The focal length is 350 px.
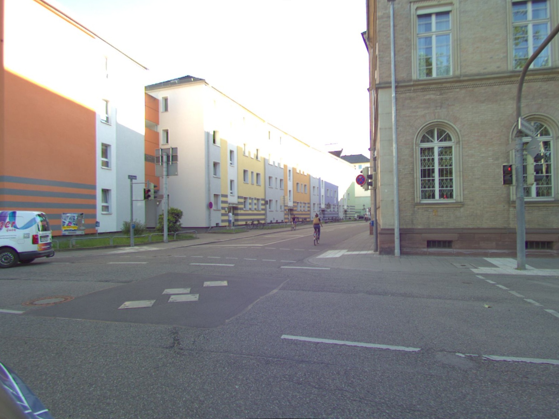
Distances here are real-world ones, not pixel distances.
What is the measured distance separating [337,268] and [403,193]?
13.1ft

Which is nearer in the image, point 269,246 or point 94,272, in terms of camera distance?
point 94,272

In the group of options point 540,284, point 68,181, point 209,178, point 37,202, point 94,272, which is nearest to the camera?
point 540,284

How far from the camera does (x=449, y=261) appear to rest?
36.3 ft

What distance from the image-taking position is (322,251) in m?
15.7

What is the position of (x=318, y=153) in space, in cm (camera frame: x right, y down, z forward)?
(684, -940, 6018)

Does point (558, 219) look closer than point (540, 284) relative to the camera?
No

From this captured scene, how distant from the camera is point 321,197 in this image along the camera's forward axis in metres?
60.8

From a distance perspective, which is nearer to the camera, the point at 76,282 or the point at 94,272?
the point at 76,282

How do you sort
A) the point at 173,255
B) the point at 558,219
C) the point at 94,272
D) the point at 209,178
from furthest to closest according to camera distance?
the point at 209,178 → the point at 173,255 → the point at 558,219 → the point at 94,272

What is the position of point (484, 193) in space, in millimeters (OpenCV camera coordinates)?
(6884, -525, 11515)

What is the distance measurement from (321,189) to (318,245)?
42.6 m

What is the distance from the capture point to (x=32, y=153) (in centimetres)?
1748

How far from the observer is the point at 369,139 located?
80.2 ft

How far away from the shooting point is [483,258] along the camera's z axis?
11.2m

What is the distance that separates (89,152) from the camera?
68.5ft

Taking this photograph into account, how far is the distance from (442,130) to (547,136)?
3198mm

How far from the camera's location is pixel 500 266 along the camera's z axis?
9.84 m

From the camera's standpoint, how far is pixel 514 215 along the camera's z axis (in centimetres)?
1126

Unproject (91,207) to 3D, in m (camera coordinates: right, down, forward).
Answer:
(-11.11, -0.09, 20.98)

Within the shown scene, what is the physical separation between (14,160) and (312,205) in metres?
44.0

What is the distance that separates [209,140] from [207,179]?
3.29 metres

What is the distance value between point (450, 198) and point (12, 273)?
564 inches
